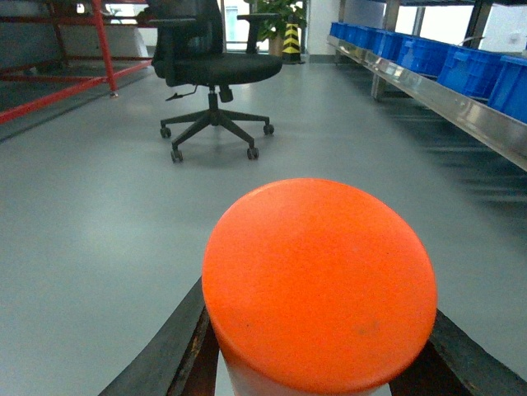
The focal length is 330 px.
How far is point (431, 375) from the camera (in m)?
0.07
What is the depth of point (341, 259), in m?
0.06
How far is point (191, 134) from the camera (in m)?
1.63
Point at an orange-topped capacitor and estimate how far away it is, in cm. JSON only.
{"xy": [319, 280], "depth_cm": 6.2}
